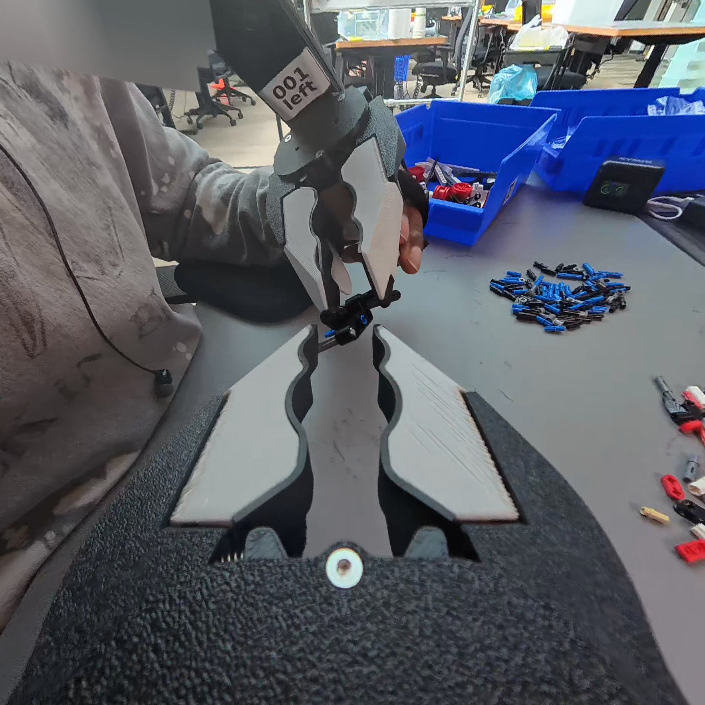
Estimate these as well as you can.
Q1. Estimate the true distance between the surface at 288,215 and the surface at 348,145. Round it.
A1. 6 centimetres.

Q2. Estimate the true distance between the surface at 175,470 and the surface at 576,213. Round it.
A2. 60 centimetres.

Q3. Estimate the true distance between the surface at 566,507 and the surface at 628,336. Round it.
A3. 32 centimetres.

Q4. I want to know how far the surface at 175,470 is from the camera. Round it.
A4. 7 centimetres.

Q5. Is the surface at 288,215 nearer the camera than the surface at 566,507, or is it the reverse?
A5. The surface at 566,507.

